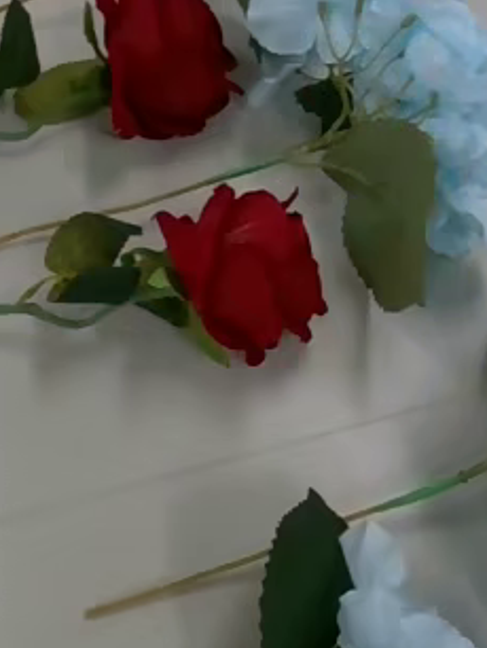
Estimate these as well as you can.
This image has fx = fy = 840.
Comparing pixel (140, 579) and pixel (433, 636), the smaller distance from the camera belongs to pixel (433, 636).
In this image, the depth of pixel (100, 471) is roughly 388 mm.
The picture puts pixel (291, 466) at a depth of 385 mm.
The nearer to the camera, of pixel (123, 136) and pixel (47, 534), is pixel (47, 534).
From pixel (140, 579) to pixel (30, 354) it is 126 mm.
